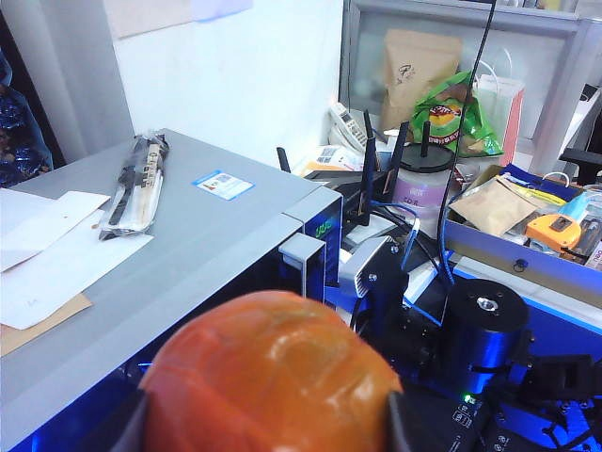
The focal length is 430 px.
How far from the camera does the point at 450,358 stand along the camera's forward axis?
35.5 cm

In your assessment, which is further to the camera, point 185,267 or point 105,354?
point 185,267

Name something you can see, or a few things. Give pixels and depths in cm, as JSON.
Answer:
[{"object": "orange", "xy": [274, 378], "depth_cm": 8.9}, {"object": "dark wrapped packet", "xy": [136, 180], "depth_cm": 49.3}]

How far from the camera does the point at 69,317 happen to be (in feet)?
1.10

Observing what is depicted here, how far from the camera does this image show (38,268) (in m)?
0.38

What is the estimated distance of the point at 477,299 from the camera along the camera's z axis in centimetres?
34.5

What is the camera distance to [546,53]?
3.133ft

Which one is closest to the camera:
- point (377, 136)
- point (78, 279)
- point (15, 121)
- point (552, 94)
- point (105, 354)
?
point (105, 354)

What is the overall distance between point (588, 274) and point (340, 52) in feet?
2.46

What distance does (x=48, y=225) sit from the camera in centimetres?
43.1

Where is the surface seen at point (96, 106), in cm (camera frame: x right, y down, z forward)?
(-36.5, -20.6, 73.7)

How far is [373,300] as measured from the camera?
0.40 m

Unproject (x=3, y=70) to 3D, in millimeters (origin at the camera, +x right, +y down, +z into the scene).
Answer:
(-427, -219, 595)

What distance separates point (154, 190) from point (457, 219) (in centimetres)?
58.4

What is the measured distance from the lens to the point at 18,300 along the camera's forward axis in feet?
1.14

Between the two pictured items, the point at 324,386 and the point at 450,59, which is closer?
the point at 324,386

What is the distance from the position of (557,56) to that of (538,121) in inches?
5.85

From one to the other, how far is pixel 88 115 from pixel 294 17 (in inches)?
18.09
